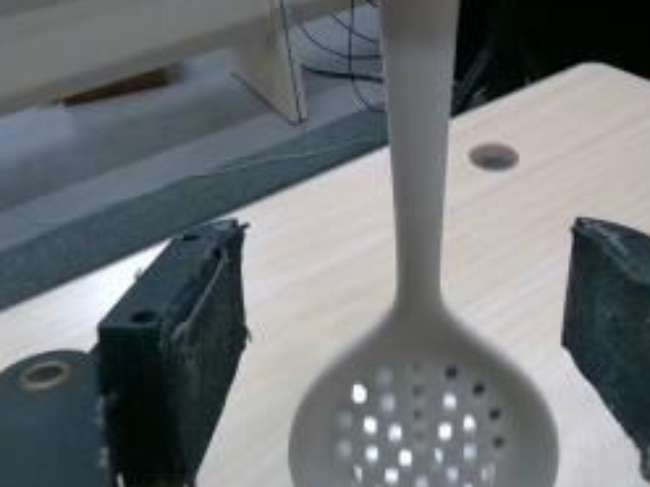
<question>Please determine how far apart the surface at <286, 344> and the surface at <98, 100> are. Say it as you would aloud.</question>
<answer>One hundred sixty-nine centimetres</answer>
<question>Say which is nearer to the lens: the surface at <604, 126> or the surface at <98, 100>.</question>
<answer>The surface at <604, 126></answer>
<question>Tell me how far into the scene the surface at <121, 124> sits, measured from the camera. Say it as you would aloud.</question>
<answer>One hundred seventy-three centimetres</answer>
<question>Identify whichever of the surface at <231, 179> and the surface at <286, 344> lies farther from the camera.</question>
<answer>The surface at <231, 179></answer>
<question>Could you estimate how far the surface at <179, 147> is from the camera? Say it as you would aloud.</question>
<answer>One hundred sixty centimetres</answer>
